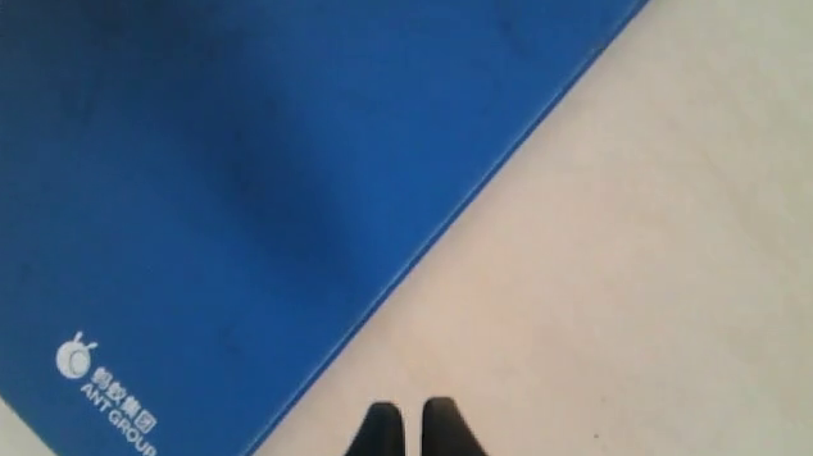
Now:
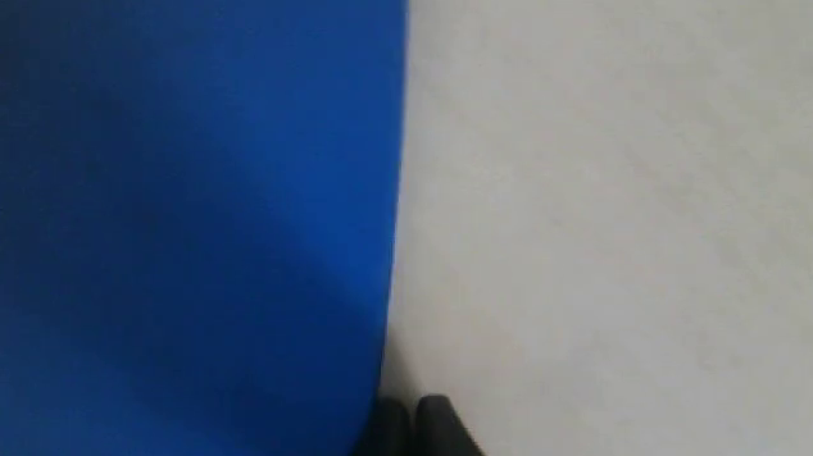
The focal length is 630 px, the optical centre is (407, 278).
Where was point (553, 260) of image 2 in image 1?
out of view
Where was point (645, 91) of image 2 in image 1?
out of view
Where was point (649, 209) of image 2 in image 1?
out of view
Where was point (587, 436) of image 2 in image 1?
out of view
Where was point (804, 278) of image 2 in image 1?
out of view
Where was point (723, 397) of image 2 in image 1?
out of view
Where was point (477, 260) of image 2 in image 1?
out of view
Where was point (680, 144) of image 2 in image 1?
out of view
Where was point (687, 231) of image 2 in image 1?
out of view
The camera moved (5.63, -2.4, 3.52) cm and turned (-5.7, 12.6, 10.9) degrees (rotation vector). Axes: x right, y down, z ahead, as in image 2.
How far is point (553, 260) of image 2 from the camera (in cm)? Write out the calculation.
In image 1: out of view, so can't triangulate
Depth ≈ 11.4 cm
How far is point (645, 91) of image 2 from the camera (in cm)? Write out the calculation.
In image 1: out of view, so can't triangulate
Depth ≈ 11.1 cm
